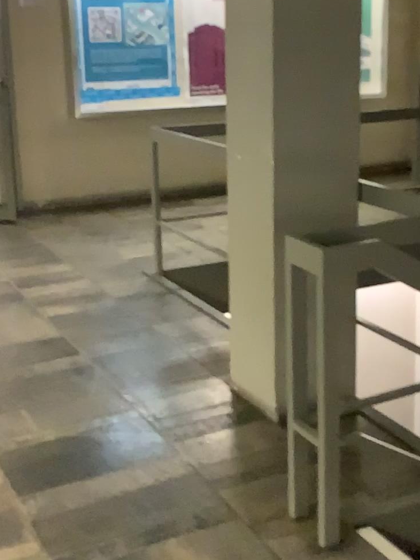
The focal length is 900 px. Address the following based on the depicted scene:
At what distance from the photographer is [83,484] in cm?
307

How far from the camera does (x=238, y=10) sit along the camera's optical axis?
124 inches

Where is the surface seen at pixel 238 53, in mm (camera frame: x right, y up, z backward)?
(103, 819, -3208)

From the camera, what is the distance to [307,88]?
3206mm

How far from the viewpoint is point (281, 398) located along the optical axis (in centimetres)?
336

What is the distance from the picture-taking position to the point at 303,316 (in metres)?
2.80

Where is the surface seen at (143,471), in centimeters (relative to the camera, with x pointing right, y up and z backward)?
(-22, -65, -315)

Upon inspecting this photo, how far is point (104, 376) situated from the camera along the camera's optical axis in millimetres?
3961

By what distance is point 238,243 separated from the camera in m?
3.50

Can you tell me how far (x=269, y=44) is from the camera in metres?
3.17

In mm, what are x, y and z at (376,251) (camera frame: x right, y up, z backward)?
(488, 83, -2625)

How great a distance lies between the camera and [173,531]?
2.79 m
